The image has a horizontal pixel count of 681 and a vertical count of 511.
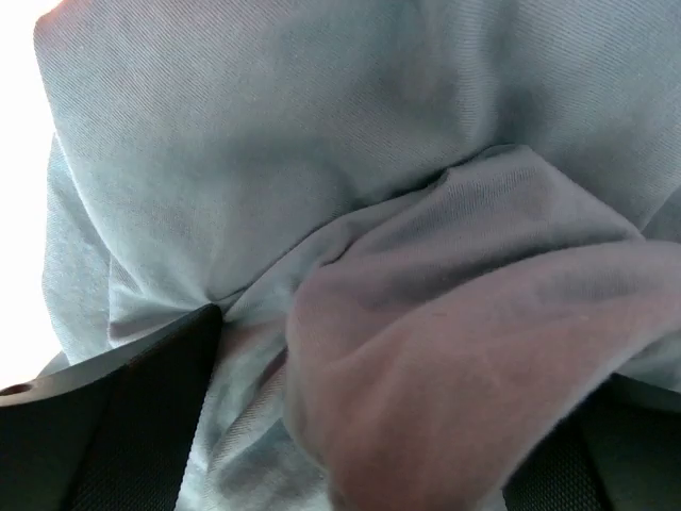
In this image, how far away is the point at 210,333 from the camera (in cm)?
13.1

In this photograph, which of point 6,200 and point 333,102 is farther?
point 6,200

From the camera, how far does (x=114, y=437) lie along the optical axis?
0.08 m

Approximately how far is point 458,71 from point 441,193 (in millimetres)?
30

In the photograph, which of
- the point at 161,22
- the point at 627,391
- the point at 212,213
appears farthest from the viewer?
the point at 212,213

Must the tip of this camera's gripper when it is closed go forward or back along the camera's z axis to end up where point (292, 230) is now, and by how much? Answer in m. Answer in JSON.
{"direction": "back", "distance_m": 0.024}

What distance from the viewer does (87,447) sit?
0.232 ft

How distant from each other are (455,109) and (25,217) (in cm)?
16.8

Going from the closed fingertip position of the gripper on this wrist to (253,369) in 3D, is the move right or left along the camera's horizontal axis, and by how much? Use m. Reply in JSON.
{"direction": "left", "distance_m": 0.028}

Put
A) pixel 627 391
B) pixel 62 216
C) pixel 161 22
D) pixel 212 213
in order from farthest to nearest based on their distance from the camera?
pixel 62 216, pixel 212 213, pixel 161 22, pixel 627 391

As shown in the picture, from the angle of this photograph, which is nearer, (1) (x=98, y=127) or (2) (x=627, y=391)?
(2) (x=627, y=391)

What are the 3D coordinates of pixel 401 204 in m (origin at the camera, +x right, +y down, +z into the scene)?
(0.016, -0.015, 0.118)

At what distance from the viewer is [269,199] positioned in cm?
12.2

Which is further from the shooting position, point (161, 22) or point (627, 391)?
point (161, 22)

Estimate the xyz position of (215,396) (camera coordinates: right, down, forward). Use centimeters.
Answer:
(-4.2, 4.4, 13.3)

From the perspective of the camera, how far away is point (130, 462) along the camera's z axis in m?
0.08

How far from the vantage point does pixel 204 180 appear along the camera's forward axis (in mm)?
118

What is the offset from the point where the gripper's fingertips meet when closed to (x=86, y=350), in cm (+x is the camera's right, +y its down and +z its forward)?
(-9.7, 1.8, 0.7)

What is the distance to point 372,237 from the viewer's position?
115mm

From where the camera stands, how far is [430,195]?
11.2 centimetres

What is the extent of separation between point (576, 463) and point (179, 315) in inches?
4.74

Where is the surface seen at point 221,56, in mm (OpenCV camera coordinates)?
(-31, -50, 102)

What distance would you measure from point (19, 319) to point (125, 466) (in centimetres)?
14.1

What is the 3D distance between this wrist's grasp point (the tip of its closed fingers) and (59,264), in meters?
0.10

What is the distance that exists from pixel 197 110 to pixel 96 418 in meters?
0.08

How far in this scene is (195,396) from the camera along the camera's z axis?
0.390 ft
